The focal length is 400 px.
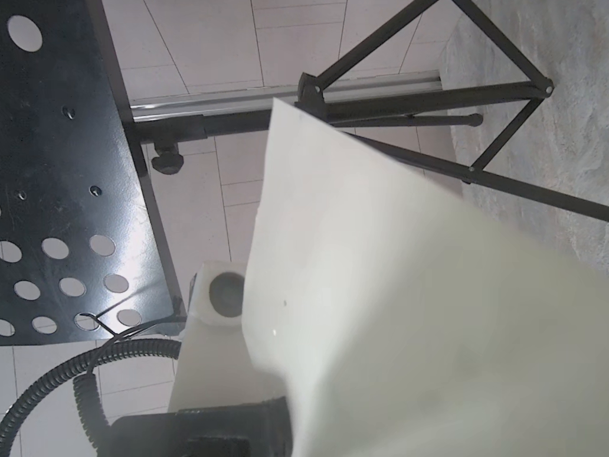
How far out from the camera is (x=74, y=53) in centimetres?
33.5

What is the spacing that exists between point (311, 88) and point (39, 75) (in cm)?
21.8

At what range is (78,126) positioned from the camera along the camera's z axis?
362mm

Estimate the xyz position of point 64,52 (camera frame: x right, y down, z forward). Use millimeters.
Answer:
(-181, -125, 335)

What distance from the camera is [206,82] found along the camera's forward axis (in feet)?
2.377

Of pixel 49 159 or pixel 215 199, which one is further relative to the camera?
pixel 215 199

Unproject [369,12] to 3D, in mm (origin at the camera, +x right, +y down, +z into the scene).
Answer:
(99, -296, 593)

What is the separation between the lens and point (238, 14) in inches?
22.74

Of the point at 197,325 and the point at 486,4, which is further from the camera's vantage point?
the point at 486,4

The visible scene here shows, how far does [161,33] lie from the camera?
59.8 cm

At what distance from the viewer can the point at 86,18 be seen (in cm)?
32.1

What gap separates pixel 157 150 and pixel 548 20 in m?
0.440

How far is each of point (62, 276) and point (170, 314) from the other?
0.110 meters

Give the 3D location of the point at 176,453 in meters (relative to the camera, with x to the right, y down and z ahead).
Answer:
(-0.054, 0.090, 0.174)

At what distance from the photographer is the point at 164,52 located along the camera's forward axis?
63.9 cm

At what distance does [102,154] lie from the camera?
1.223ft

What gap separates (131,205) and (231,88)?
415 mm

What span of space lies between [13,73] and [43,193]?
9.7cm

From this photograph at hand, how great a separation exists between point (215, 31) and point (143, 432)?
54.9 centimetres

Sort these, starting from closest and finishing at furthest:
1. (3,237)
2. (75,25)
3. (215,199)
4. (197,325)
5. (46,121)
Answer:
(197,325), (75,25), (46,121), (3,237), (215,199)

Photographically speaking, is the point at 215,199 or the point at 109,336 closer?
the point at 109,336

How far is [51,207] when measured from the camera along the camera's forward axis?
1.311 ft

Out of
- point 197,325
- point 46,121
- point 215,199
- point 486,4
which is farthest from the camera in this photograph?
point 215,199
